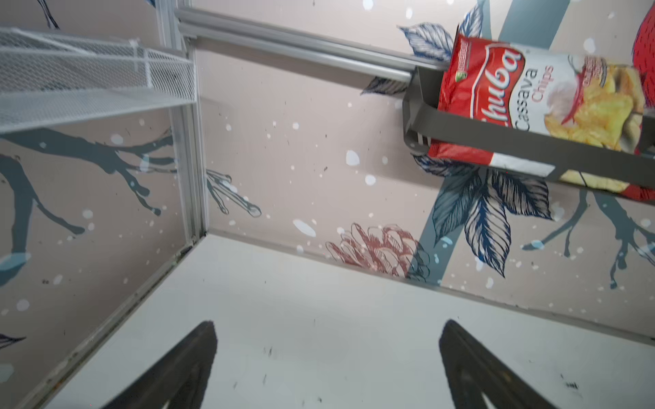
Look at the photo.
Question: Looking at this photo, what's the depth of pixel (164, 243)?
[a] 108.9 cm [b] 51.4 cm [c] 24.3 cm
Answer: b

Question: Is pixel (312, 138) less than 100 cm away from where the picture was taken?
[a] Yes [b] No
Answer: a

Question: Is pixel (260, 90) more distant from the camera than 30 cm?
[a] No [b] Yes
Answer: b

Question: Say how far pixel (312, 138) is from pixel (164, 243).
[a] 25.1 cm [b] 10.1 cm [c] 39.5 cm [d] 15.9 cm
Answer: c

Question: I'm wondering how far pixel (357, 135) is from pixel (273, 257).
[a] 60.5 cm [b] 31.9 cm
Answer: b

